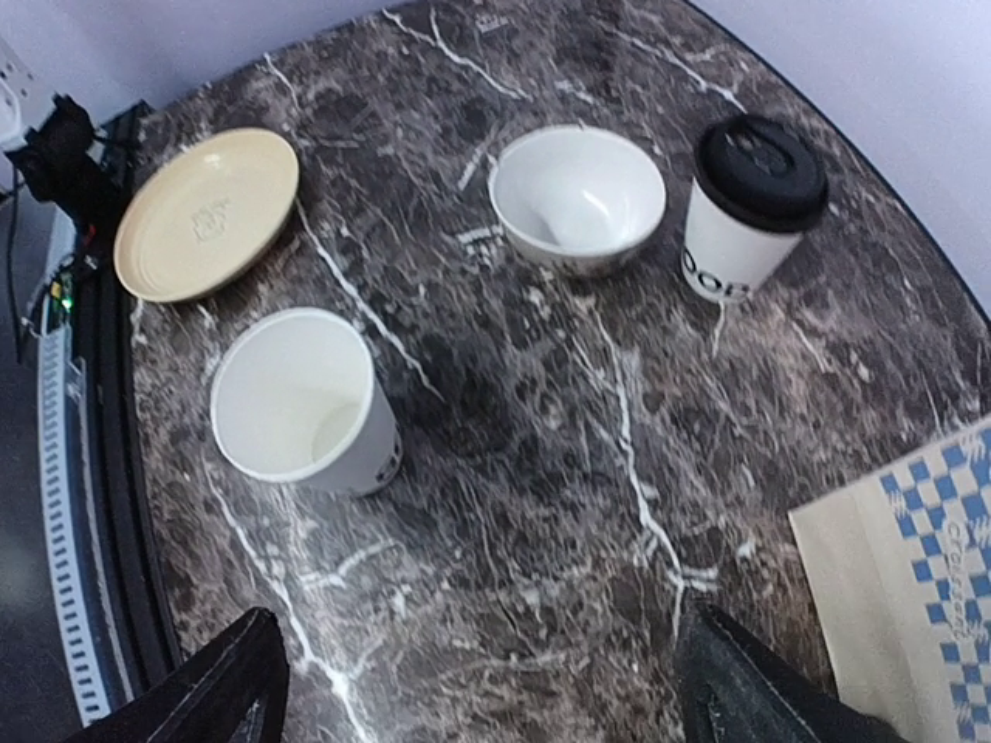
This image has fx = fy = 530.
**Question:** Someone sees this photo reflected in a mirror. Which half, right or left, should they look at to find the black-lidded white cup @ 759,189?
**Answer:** left

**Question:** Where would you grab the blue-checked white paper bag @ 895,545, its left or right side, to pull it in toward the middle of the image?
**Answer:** left

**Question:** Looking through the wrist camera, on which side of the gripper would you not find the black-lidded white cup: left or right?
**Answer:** left

